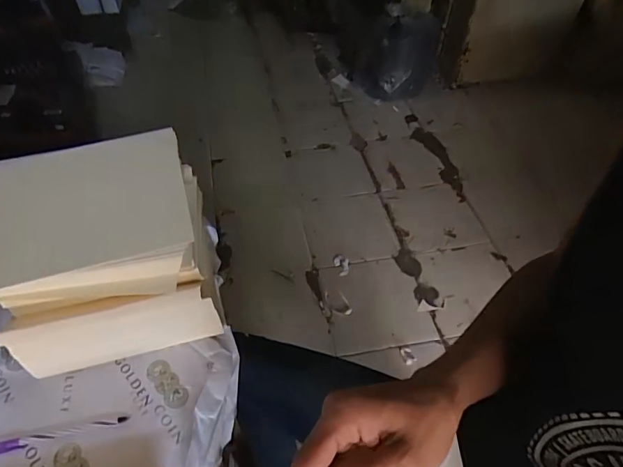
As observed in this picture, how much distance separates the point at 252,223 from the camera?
5.086ft

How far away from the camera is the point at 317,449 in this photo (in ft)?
0.855

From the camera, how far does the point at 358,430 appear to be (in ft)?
0.878

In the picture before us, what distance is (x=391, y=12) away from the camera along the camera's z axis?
1.962 meters

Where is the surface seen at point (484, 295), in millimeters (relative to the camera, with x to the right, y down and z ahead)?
(532, 193, 1345)

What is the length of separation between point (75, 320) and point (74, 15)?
6.738 ft

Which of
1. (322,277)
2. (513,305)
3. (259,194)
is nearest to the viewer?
(513,305)

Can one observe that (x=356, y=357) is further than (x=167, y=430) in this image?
Yes

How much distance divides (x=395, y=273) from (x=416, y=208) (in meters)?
0.329

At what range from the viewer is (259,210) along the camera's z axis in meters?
1.549

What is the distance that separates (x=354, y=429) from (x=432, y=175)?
1571 mm

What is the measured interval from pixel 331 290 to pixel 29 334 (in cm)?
96.6

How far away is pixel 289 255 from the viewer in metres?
1.582

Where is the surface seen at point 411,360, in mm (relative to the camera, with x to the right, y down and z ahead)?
(273, 348, 1179)

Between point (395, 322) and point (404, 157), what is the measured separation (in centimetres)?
78.3

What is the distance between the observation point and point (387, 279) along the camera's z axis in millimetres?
1374

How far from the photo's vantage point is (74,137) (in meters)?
1.463

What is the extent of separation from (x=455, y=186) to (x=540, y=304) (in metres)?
1.391

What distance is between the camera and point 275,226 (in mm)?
1577

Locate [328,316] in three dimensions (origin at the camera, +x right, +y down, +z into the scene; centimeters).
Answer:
(5.0, 25.2, 128.8)

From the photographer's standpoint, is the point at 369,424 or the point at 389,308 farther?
the point at 389,308

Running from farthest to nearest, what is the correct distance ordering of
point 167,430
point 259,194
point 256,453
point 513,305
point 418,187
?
point 418,187 > point 259,194 > point 256,453 > point 167,430 > point 513,305
